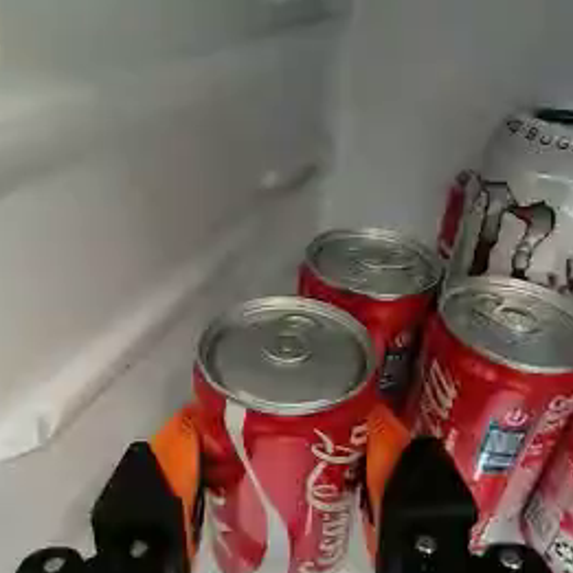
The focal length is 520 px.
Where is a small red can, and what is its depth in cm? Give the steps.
Position in the image: (512, 345)
Opposite edges: (420, 379), (557, 439)
Size in pixels = sqrt((557 - 420)^2 + (439 - 379)^2) = 150 px
Real size: about 4.9 cm
Depth = focal length * real size / size in pixels = 520 * 4.9 / 150 = 17.0 cm
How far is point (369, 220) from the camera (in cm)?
35.9
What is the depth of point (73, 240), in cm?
15.9
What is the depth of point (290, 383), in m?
0.147
